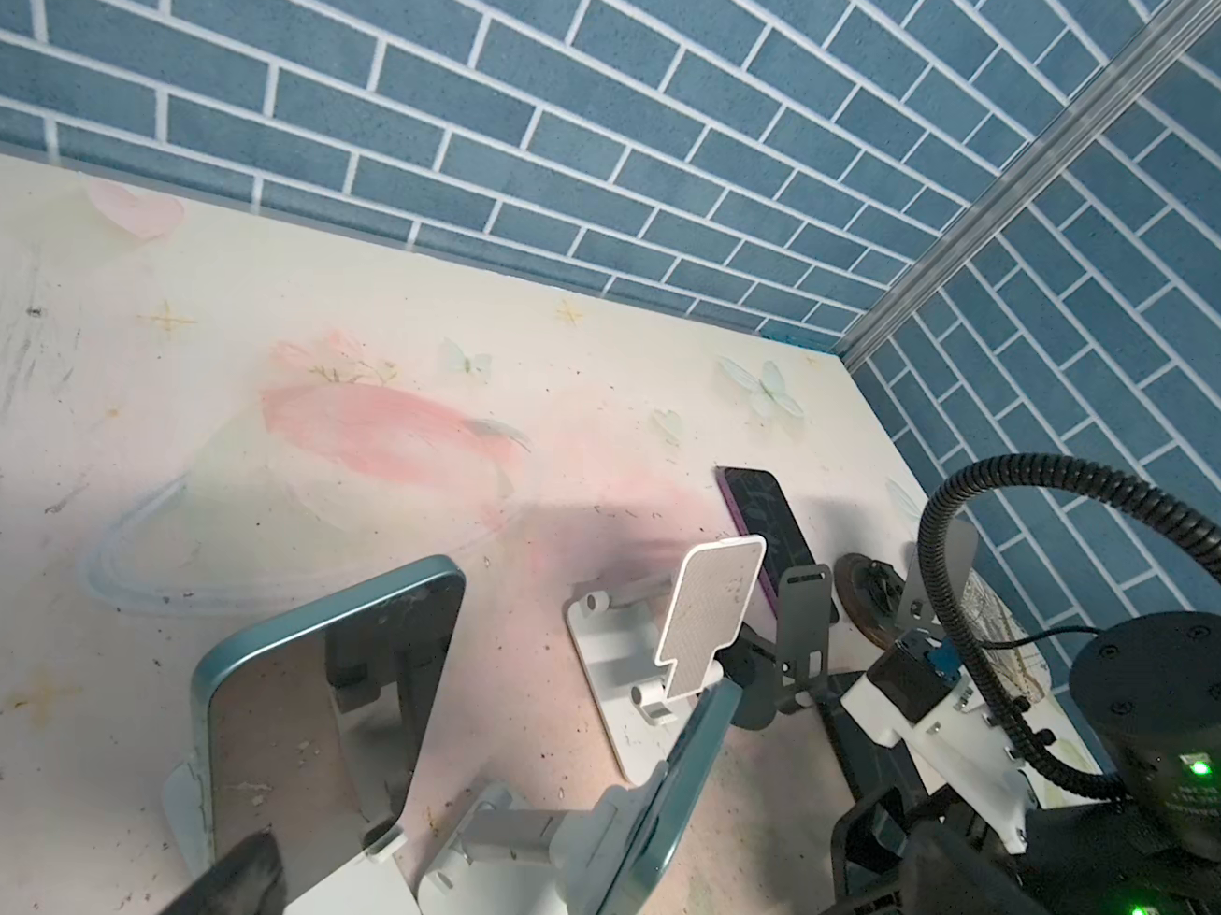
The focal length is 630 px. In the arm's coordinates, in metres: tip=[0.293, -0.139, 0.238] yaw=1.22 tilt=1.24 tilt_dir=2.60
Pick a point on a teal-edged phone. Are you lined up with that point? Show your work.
Teal-edged phone: pixel (327, 705)
Going straight down, the gripper lands: below the image
Gap right in the image ≈ -0.031 m
Gap up in the image ≈ 0.049 m
Image right, in the arm's axes = (cos(yaw), sin(yaw)) = (cos(1.22), sin(1.22)) = (0.344, 0.939)
Image up, in the arm's axes = (-sin(yaw), cos(yaw)) = (-0.939, 0.344)
Move = gap right × image right + gap up × image up = -0.031 × (0.344, 0.939) + 0.049 × (-0.939, 0.344) = (-0.057, -0.012) m
Target = tip + move = (0.293, -0.139) + (-0.057, -0.012) = (0.236, -0.151) m
Length of the move = √((-0.057)² + (-0.012)²) = 0.058 m
Lined up (within 0.02 m)? 0.058 ≥ 0.02, so no
